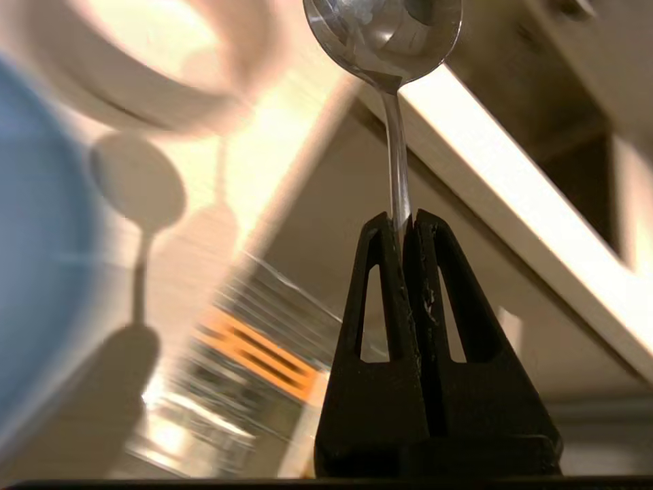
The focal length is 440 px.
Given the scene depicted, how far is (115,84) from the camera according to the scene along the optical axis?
257mm

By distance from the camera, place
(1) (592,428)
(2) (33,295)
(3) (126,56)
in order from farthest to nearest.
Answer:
1. (1) (592,428)
2. (3) (126,56)
3. (2) (33,295)

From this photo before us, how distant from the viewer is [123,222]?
23.5 centimetres

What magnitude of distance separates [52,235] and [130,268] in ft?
0.127

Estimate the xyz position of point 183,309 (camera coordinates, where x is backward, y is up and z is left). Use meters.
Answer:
(-0.236, -0.034, 0.074)

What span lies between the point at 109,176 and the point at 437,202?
37.8 centimetres

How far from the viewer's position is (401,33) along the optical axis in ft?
0.442

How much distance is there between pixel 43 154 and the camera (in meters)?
0.203

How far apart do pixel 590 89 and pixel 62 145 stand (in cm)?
91.6

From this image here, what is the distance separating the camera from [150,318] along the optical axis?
22.6 cm

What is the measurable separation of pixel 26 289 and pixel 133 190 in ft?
0.239

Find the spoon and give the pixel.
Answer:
[383,34]

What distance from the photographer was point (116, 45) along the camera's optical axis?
264 mm

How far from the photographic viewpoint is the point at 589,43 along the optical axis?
2.773ft

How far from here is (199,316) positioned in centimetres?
24.0

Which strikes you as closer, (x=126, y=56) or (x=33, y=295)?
(x=33, y=295)

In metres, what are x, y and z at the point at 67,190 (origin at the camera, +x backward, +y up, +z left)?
(-0.203, 0.024, 0.113)
